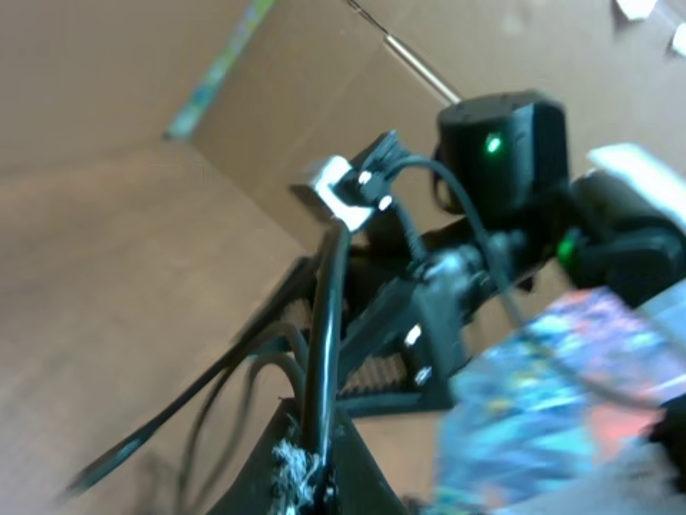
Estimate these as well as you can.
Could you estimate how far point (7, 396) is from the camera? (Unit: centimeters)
43.1 cm from the camera.
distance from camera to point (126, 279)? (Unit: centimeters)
I'd estimate 63.4 cm.
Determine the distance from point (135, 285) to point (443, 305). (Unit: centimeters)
I get 53.2 cm.
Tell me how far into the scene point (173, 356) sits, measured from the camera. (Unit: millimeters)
Around 599 mm.
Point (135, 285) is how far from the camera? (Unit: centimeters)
About 63.6 cm.
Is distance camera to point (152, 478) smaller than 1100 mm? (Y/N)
Y
